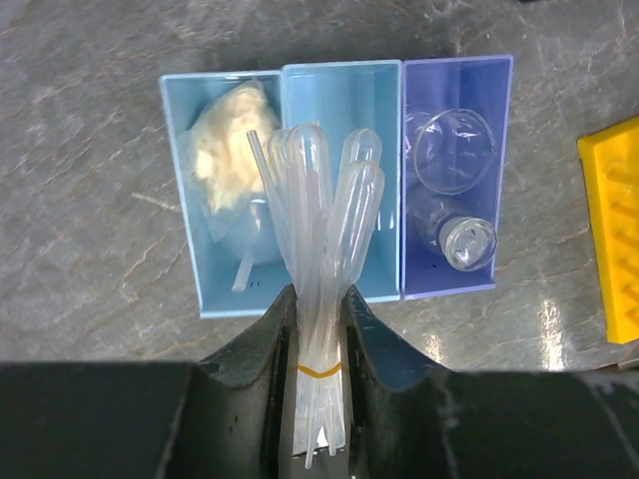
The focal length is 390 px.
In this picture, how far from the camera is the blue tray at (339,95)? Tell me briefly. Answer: Around 311 mm.
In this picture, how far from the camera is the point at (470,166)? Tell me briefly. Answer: Around 276 mm.
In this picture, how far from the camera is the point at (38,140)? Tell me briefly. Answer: Around 305 mm.
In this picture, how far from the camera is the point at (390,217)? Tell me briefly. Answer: Around 293 mm.
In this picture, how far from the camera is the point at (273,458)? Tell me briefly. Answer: Around 71 mm.
